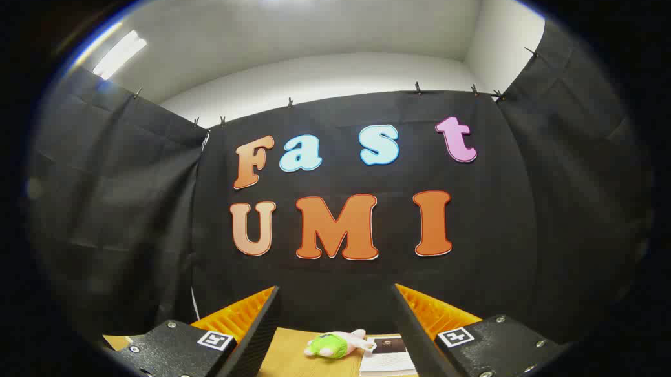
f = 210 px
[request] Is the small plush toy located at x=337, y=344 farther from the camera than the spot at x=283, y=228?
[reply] Nope
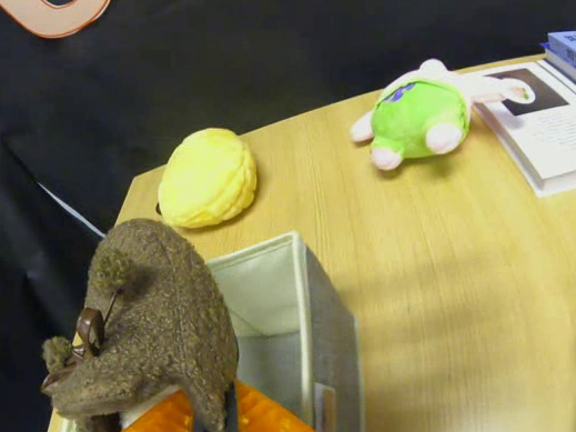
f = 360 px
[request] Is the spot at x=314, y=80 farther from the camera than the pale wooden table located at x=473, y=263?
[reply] Yep
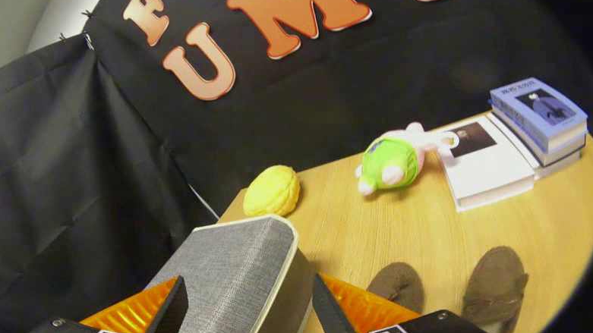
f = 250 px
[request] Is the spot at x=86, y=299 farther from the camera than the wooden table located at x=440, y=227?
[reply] Yep
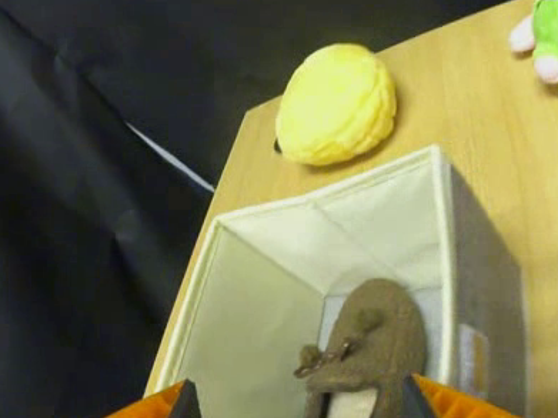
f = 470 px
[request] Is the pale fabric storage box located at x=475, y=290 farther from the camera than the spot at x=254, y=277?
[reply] Nope
